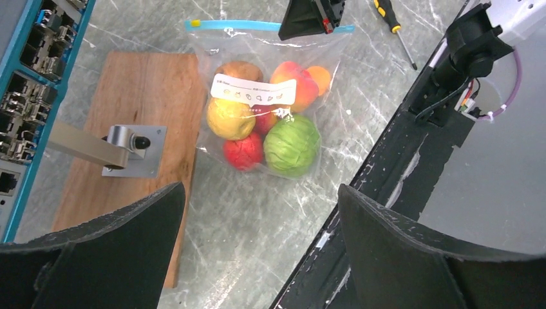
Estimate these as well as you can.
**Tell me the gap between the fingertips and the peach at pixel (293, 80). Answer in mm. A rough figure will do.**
304 millimetres

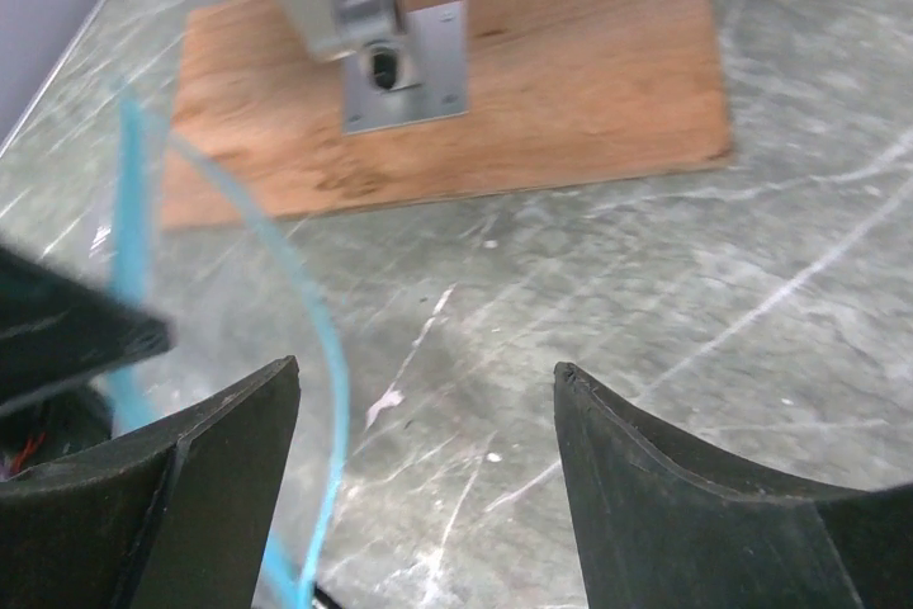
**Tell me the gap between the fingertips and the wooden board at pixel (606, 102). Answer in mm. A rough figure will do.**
295 millimetres

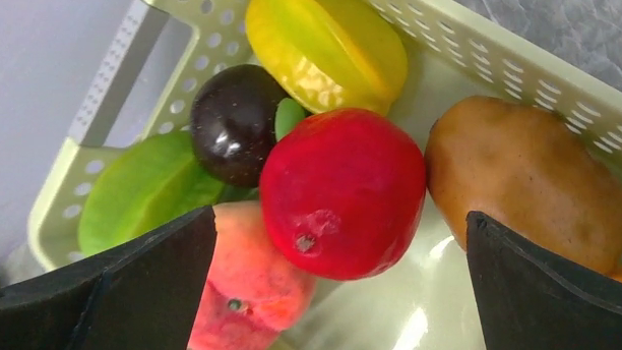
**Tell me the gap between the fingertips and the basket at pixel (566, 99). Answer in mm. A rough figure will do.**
93 millimetres

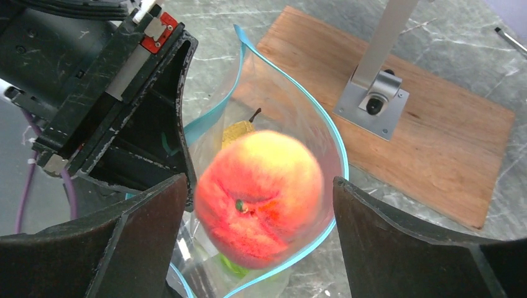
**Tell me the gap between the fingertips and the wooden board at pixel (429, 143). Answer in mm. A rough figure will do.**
379 millimetres

